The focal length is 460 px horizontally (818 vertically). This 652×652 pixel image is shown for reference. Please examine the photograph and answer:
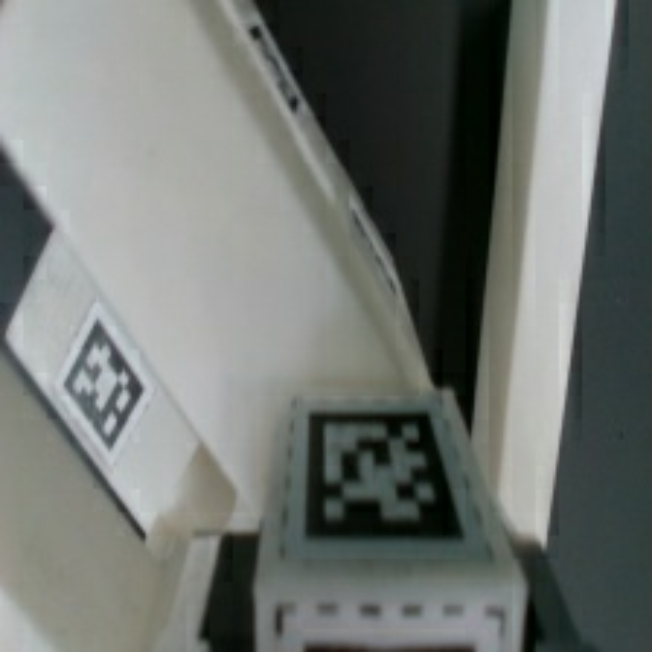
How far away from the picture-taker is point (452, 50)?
16.8 cm

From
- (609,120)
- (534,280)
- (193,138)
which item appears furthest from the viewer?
(609,120)

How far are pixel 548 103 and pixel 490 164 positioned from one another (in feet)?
0.116

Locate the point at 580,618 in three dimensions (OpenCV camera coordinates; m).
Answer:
(0.114, 0.077, 0.211)

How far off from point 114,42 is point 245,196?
2.5cm

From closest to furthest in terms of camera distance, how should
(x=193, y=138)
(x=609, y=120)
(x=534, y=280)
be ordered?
(x=193, y=138), (x=534, y=280), (x=609, y=120)

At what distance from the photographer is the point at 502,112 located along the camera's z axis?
17.0cm

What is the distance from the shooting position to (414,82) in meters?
0.170

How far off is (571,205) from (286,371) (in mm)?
106

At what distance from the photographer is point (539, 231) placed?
0.479ft

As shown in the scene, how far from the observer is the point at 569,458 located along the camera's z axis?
7.72 inches

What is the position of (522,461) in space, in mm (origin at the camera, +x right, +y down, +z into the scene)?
(67, 27, 160)

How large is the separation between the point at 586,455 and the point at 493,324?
6.3 cm

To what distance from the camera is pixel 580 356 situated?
0.188 m

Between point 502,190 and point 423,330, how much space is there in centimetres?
4.2

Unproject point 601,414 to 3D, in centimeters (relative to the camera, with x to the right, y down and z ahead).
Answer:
(11.3, 2.2, 19.3)

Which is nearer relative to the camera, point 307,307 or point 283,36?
point 307,307

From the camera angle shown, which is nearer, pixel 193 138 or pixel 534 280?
pixel 193 138

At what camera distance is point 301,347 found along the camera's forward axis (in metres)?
0.086

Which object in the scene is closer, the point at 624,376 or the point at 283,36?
the point at 283,36

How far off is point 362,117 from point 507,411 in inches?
3.09

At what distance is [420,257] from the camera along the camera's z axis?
18.1 centimetres

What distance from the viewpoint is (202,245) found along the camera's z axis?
0.268 feet
